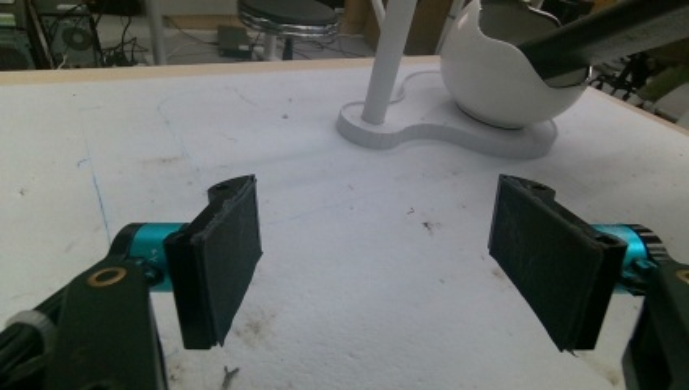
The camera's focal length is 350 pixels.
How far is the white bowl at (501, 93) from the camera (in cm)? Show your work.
Physical size ≈ 12.5 cm
Edge pixels: (445, 39), (579, 94)
Size in the image = sqrt((579 - 445)^2 + (94 - 39)^2) = 145 px
Distance from the camera = focal length * physical size / size in the image = 350 * 12.5 / 145 = 30.2 cm
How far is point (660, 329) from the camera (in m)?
0.060
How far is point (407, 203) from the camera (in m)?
0.245
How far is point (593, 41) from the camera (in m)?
0.243
